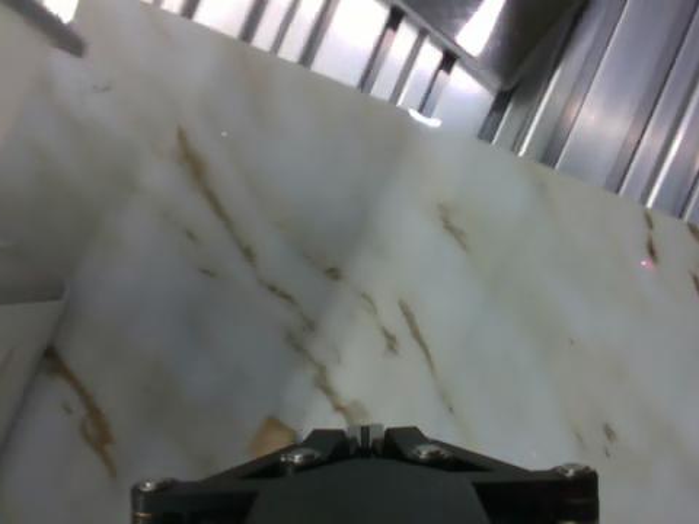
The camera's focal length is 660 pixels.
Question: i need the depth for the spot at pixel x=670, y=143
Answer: Roughly 38.2 cm.

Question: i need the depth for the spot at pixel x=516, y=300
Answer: Roughly 38.6 cm.

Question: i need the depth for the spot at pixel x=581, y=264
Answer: Roughly 38.2 cm.

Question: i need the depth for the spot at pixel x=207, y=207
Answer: Roughly 40.7 cm.

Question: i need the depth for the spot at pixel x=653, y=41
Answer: Roughly 38.4 cm.

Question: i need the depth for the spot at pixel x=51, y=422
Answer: Roughly 41.4 cm.

